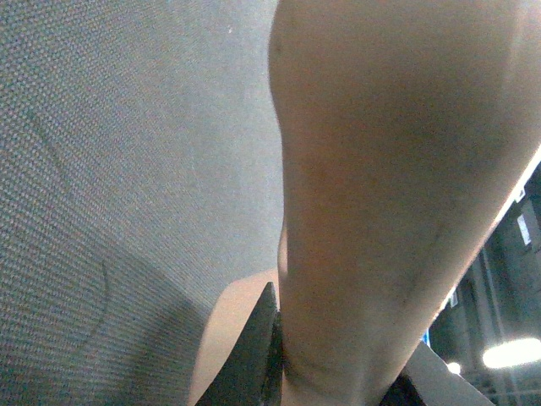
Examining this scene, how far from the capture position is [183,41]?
190mm

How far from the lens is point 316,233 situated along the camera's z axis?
0.166 feet

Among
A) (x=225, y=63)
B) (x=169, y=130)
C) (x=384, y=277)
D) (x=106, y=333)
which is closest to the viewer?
(x=384, y=277)

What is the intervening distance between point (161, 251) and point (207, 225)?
56 mm

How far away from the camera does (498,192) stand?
0.045 metres

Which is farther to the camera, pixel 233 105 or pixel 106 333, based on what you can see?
pixel 233 105

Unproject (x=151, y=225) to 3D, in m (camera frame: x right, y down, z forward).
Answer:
(-0.058, 0.008, 0.152)

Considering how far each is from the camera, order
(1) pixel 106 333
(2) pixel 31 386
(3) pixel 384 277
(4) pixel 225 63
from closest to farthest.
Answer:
(3) pixel 384 277, (2) pixel 31 386, (1) pixel 106 333, (4) pixel 225 63

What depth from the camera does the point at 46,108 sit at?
0.105 metres

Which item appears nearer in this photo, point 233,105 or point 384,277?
point 384,277

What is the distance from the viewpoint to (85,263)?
11.5 centimetres

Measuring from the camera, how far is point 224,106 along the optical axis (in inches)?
9.79

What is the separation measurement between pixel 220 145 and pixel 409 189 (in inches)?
8.17

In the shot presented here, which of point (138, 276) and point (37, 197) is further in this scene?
point (138, 276)

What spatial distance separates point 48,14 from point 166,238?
0.318 feet

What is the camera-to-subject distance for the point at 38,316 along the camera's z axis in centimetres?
10.0

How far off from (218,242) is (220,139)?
0.239ft

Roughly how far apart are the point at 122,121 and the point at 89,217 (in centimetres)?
4.3

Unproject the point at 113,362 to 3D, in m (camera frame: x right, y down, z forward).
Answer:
(-0.061, 0.057, 0.124)

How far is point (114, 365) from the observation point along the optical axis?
0.406 feet

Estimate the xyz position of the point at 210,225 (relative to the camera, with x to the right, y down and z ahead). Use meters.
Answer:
(-0.044, 0.011, 0.218)

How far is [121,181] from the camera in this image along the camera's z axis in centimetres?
13.3

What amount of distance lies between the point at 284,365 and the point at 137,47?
0.144m
